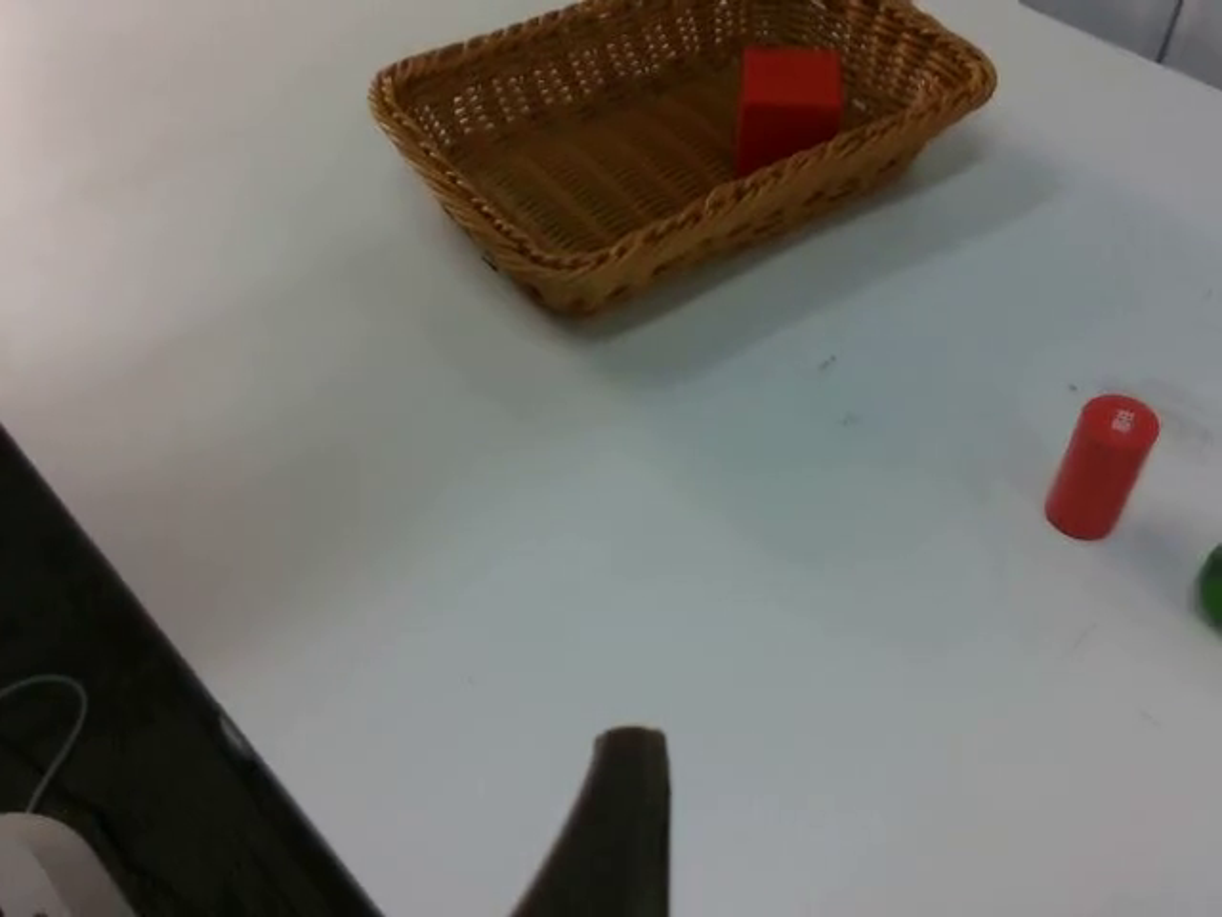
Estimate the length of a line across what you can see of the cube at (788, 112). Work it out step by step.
Physical size ≈ 5.0 cm
Edges: (739, 111), (841, 115)
Size in the image = sqrt((841 - 739)^2 + (115 - 111)^2) = 102 px
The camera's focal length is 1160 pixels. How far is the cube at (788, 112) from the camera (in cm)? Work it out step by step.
Distance from the camera = focal length * physical size / size in the image = 1160 * 5.0 / 102 = 56.9 cm
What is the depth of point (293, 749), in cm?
42.7
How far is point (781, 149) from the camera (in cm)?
60.4
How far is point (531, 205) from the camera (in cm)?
61.9
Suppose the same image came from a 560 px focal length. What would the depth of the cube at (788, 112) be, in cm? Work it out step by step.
Distance from the camera = focal length * physical size / size in the image = 560 * 5.0 / 102 = 27.5 cm
